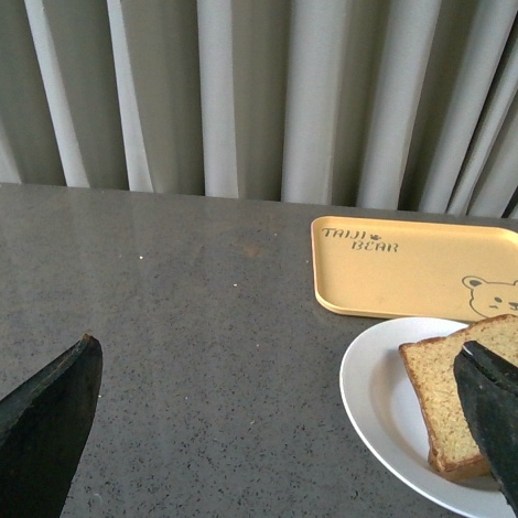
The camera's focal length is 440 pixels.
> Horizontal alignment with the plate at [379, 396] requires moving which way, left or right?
right
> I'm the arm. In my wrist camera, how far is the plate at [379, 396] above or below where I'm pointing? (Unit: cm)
down: 22
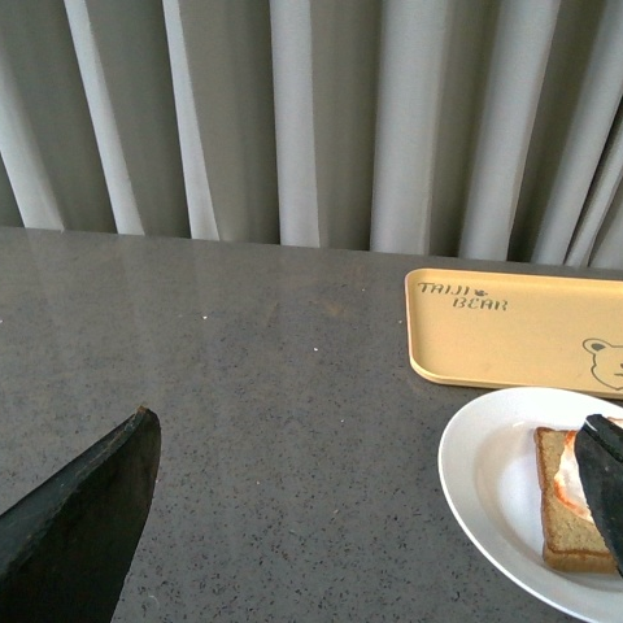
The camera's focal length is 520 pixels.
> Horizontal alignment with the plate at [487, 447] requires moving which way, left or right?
right
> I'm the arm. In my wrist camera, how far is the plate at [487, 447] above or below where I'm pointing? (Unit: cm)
down: 22
